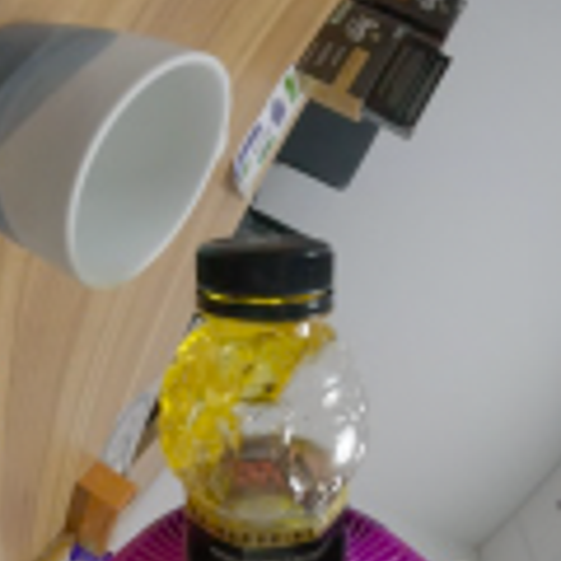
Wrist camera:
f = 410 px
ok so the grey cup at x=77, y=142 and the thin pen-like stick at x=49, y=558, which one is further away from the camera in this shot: The thin pen-like stick.
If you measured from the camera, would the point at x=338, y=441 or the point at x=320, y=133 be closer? The point at x=338, y=441.
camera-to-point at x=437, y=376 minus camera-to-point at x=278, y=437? 169.1 cm.
